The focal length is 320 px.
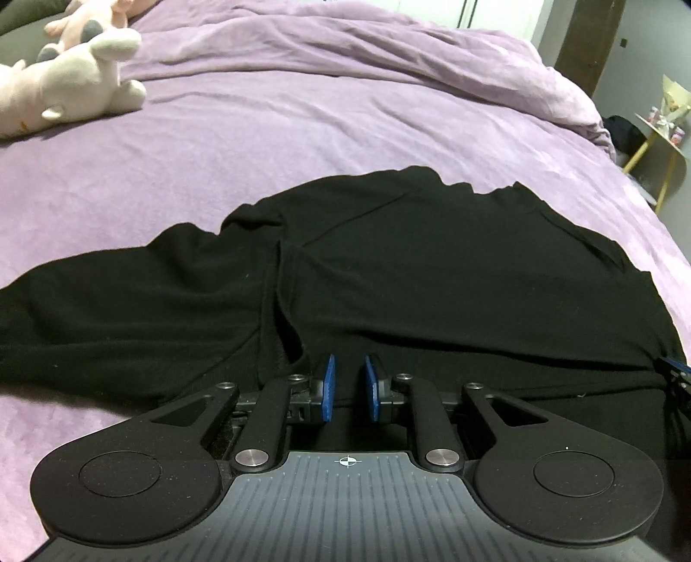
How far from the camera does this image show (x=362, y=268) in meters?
0.20

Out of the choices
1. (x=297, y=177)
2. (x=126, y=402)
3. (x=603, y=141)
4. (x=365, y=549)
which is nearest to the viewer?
(x=365, y=549)

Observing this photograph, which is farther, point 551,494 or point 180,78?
point 180,78

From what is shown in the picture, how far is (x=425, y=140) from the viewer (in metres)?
0.37

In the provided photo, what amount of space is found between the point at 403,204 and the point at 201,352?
184 mm

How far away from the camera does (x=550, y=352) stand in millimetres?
173

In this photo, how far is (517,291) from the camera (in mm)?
206

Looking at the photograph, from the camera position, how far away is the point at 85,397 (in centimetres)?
11.9

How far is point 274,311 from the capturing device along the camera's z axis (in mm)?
170

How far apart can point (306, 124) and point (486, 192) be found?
22.3 centimetres

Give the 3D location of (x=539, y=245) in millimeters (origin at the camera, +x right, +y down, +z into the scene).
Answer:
(170, -35, 248)

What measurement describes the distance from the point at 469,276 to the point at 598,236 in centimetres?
21.9

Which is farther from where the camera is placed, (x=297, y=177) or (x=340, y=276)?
(x=297, y=177)

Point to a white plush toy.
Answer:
(74, 81)

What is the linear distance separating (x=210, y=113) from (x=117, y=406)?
376 millimetres

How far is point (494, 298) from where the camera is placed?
7.80 inches

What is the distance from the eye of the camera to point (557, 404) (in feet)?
0.50

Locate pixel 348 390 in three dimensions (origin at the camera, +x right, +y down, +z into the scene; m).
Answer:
(0.001, 0.048, 0.141)
